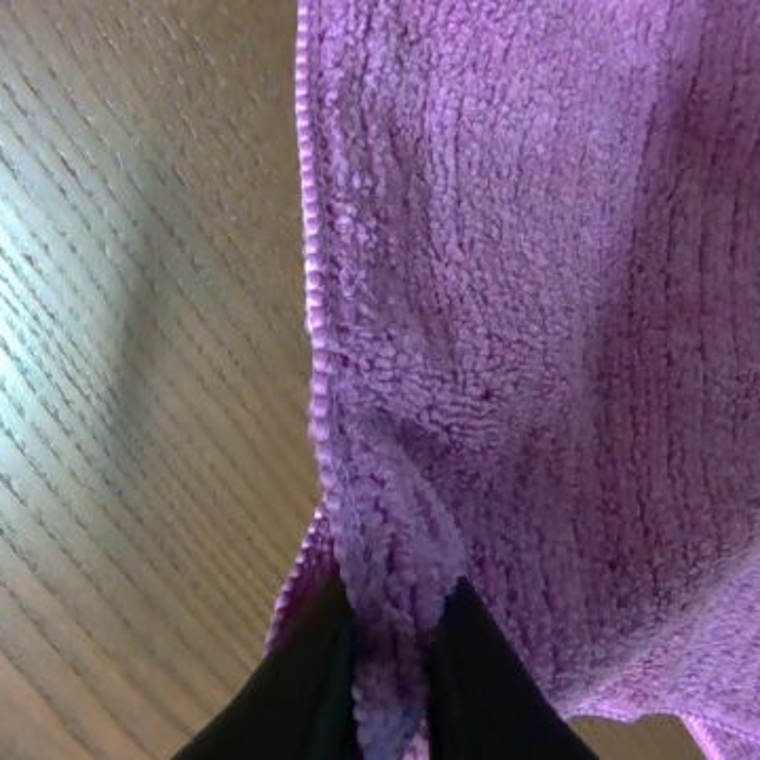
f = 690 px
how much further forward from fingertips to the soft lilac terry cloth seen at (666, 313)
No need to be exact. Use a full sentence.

In the gripper's forward direction, the gap from the tips to the soft lilac terry cloth seen at (666, 313) measures 3 in.

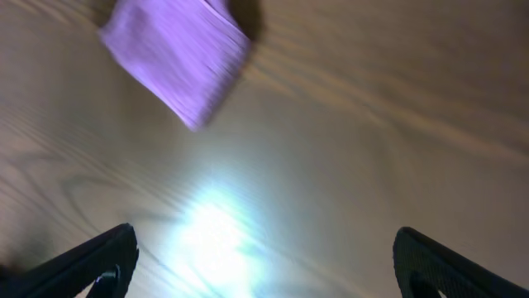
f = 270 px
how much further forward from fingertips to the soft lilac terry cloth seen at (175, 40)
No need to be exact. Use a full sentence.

In the gripper's forward direction, the gap from the tips to the soft lilac terry cloth seen at (175, 40) measures 9 in.

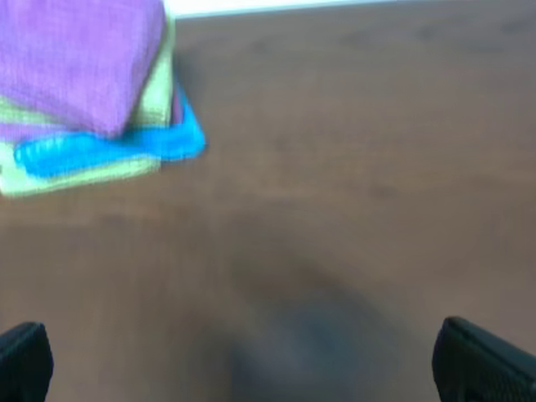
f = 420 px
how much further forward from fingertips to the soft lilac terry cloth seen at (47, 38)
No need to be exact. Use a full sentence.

In the gripper's forward direction, the gap from the tips to the soft lilac terry cloth seen at (47, 38) measures 10 in.

